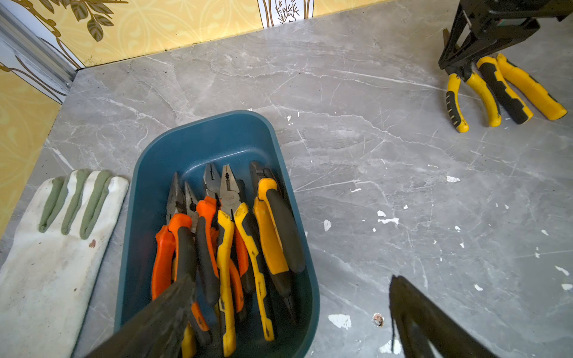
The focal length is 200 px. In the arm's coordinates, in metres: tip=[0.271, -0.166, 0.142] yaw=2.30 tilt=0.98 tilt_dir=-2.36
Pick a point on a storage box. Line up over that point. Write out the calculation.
Storage box: at (198, 145)
Spot straight below the gripper: (298, 289)
Offset right in the image ≈ -0.129 m
Offset up in the image ≈ 0.161 m
Image right, in the arm's axes = (cos(yaw), sin(yaw)) = (cos(2.30), sin(2.30)) = (-0.666, 0.746)
Image up, in the arm's axes = (-sin(yaw), cos(yaw)) = (-0.746, -0.666)
Move = offset right × image right + offset up × image up = -0.129 × (-0.666, 0.746) + 0.161 × (-0.746, -0.666) = (-0.034, -0.203) m
Target = tip + move = (0.271, -0.166) + (-0.034, -0.203) = (0.237, -0.369) m
Length of the move = √((-0.034)² + (-0.203)²) = 0.206 m
Lined up already (within 0.02 m)? 0.206 ≥ 0.02, so no
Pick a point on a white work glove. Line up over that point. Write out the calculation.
White work glove: at (52, 248)
Spot straight below the gripper: (298, 289)
Offset right in the image ≈ -0.310 m
Offset up in the image ≈ 0.045 m
Image right, in the arm's axes = (cos(yaw), sin(yaw)) = (cos(2.30), sin(2.30)) = (-0.666, 0.746)
Image up, in the arm's axes = (-sin(yaw), cos(yaw)) = (-0.746, -0.666)
Move = offset right × image right + offset up × image up = -0.310 × (-0.666, 0.746) + 0.045 × (-0.746, -0.666) = (0.173, -0.261) m
Target = tip + move = (0.271, -0.166) + (0.173, -0.261) = (0.444, -0.427) m
Length of the move = √(0.173² + (-0.261)²) = 0.313 m
Lined up already (within 0.02 m)? 0.313 ≥ 0.02, so no
